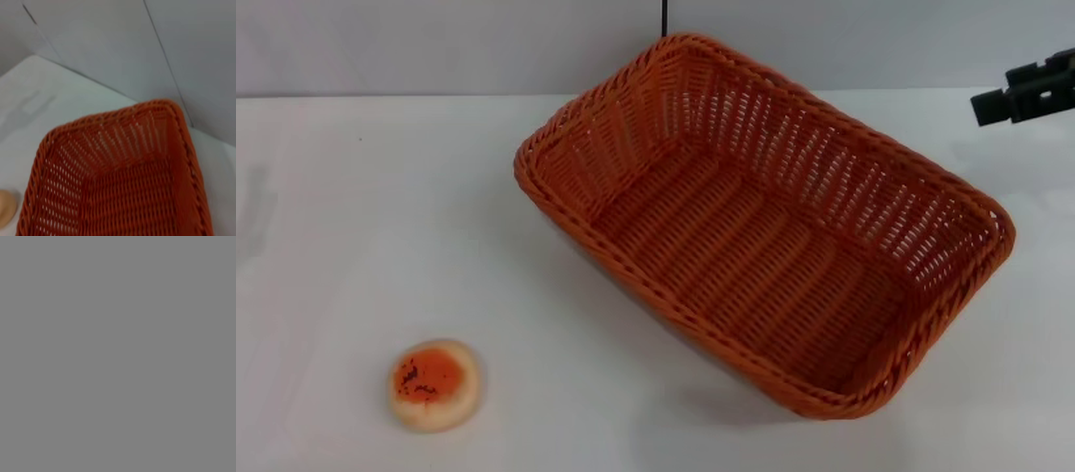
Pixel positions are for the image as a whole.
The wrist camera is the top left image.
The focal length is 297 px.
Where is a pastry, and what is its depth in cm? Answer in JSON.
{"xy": [7, 208], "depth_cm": 45.2}
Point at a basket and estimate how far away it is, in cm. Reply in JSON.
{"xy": [123, 192], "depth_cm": 42.3}
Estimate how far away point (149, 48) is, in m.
0.39
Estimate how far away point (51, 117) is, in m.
0.61
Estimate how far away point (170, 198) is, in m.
0.39
